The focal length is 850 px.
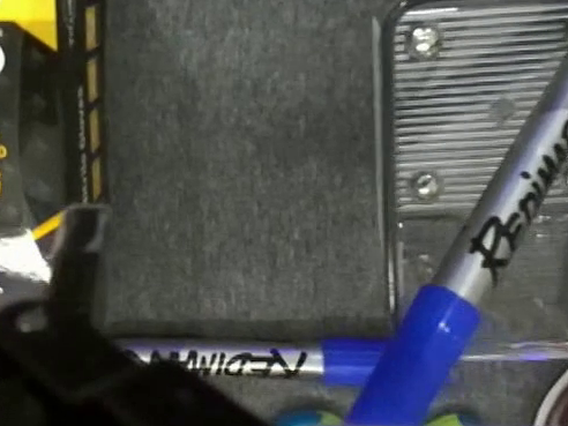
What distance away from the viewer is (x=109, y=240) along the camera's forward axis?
0.32m

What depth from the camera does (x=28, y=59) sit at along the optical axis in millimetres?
235

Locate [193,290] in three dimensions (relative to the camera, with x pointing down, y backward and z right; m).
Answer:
(0.030, -0.325, -0.035)

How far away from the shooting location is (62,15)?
0.779 ft

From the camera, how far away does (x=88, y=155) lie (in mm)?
272

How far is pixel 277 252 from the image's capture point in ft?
1.05

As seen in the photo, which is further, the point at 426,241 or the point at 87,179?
the point at 426,241

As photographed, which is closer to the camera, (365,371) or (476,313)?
(476,313)

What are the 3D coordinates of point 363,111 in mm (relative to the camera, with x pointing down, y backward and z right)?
(-36, -303, 27)

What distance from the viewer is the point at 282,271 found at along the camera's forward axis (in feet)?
1.06

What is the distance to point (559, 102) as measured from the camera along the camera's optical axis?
10.11 inches

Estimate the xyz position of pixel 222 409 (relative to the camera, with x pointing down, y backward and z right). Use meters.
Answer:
(0.021, -0.093, -0.007)

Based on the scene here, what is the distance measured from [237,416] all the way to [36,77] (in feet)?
0.56

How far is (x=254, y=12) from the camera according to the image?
28.9 cm

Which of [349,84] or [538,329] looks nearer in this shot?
[349,84]

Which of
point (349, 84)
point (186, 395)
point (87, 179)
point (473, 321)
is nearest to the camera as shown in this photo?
point (186, 395)

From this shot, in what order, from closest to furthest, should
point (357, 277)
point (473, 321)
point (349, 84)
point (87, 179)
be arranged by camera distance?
point (473, 321)
point (87, 179)
point (349, 84)
point (357, 277)

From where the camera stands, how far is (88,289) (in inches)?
4.99

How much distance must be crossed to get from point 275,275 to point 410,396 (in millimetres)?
103

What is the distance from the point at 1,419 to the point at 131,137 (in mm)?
201

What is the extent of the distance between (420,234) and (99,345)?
222 mm

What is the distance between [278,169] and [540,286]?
0.11m

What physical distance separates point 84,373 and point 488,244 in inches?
6.06
